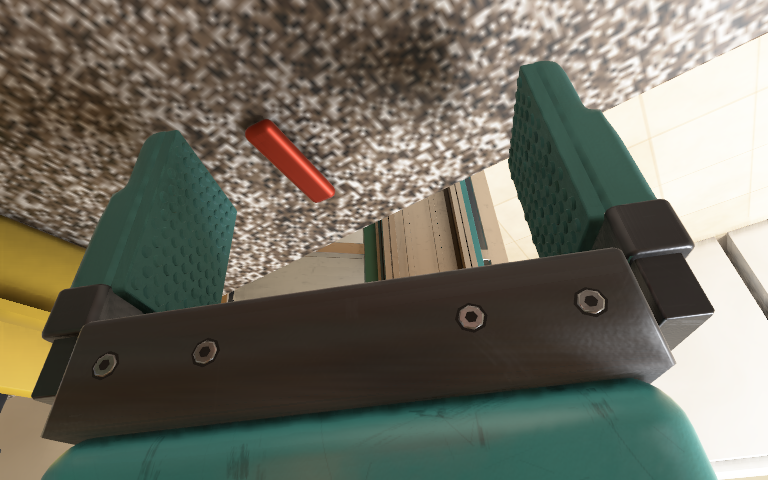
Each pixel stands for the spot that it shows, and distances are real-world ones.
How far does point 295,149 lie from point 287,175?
0.013m

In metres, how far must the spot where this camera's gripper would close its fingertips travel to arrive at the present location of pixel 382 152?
0.037

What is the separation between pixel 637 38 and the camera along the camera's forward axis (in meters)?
0.130

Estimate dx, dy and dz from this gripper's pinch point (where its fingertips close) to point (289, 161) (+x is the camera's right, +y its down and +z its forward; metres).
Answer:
(-0.027, -0.001, 0.028)

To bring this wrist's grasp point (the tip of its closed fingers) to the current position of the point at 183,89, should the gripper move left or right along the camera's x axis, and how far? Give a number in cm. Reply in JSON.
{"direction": "left", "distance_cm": 5.7}

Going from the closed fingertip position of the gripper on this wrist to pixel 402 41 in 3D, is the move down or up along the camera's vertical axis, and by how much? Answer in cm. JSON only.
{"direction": "up", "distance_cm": 3.3}

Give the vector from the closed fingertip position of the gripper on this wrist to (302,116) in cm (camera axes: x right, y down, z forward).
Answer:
(-2.1, -1.6, 1.9)

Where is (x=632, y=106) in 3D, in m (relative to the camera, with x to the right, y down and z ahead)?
(0.787, -0.423, 1.308)

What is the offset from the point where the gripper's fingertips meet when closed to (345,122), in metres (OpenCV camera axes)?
(-0.006, -0.014, 0.022)

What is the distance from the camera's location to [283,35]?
123mm

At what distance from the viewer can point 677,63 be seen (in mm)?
138

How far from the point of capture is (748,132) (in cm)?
142.8

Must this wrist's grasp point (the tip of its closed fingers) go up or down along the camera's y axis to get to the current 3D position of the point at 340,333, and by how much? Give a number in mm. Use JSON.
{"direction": "down", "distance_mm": 43}

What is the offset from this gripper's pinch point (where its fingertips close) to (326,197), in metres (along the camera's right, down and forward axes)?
(-0.016, 0.010, 0.046)

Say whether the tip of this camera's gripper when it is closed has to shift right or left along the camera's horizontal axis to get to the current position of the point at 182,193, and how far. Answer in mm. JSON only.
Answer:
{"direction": "left", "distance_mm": 47}

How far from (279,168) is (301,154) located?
10 mm

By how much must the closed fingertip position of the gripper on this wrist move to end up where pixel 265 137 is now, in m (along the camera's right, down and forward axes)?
(-0.033, -0.008, 0.018)

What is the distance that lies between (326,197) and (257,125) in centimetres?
4.2

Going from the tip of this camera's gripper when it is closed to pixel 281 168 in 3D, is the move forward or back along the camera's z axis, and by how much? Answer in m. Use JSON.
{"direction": "forward", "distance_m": 0.031}

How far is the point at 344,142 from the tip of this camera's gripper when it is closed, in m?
0.032
